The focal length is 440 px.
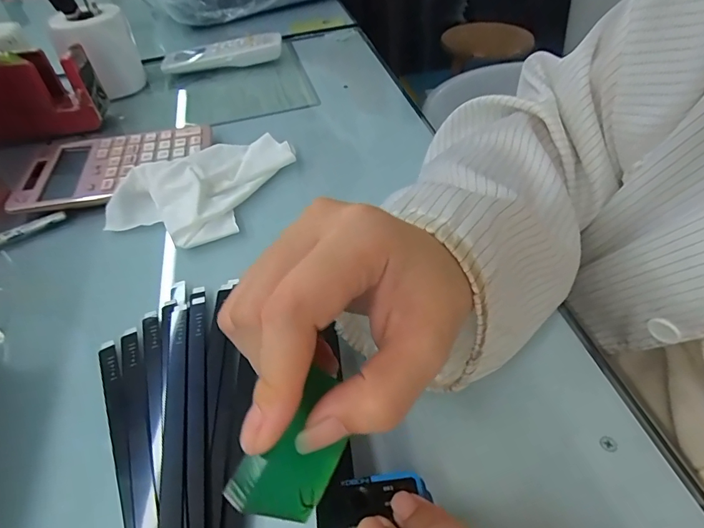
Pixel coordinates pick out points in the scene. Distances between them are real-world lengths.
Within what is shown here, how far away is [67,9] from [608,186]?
0.586 meters

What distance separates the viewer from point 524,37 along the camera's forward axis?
4.390 ft

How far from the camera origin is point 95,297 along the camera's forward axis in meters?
0.369

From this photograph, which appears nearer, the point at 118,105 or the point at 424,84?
the point at 118,105

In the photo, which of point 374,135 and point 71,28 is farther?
point 374,135

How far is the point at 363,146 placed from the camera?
0.907 m

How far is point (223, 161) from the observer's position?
38.6cm

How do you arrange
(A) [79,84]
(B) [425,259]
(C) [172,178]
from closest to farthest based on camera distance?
1. (B) [425,259]
2. (C) [172,178]
3. (A) [79,84]

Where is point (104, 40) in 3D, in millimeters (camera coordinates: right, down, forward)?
(-297, -267, 512)

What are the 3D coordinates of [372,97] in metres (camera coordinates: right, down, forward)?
(0.037, -0.311, 0.818)

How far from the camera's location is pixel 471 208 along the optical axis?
200 millimetres

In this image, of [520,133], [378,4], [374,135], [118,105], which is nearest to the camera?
[520,133]

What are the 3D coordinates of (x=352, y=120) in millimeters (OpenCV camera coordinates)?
(0, -274, 836)

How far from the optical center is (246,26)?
71.8 centimetres

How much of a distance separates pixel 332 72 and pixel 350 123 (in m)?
0.145

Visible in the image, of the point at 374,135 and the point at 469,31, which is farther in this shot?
the point at 469,31

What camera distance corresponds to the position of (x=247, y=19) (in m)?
0.715

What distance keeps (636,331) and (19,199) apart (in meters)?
0.486

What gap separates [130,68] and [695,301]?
643 millimetres

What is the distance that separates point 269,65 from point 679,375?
541 millimetres

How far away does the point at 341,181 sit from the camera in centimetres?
94.3

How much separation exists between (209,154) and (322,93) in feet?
1.322

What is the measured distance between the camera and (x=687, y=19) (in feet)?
0.740
